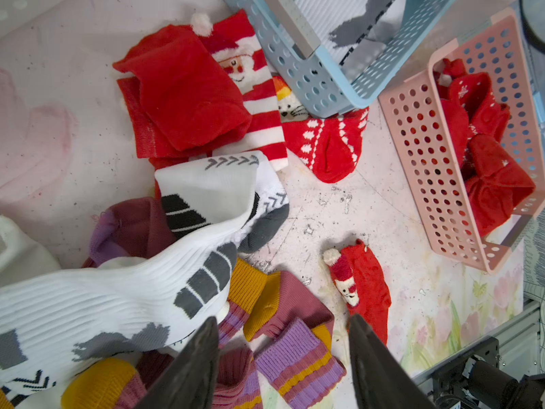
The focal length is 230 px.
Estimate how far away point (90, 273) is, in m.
0.15
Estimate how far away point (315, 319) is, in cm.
28.9
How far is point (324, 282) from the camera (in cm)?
30.6
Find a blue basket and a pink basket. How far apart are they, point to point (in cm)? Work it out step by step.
Blue basket: at (328, 95), depth ≈ 22.8 cm
Pink basket: at (492, 53), depth ≈ 35.2 cm
Gap across the image ≈ 29.9 cm
Depth gap = 35.2 - 22.8 = 12.4 cm
Total distance = √(gap across the image² + depth gap²) = √(29.9² + 12.4²) = 32.4 cm
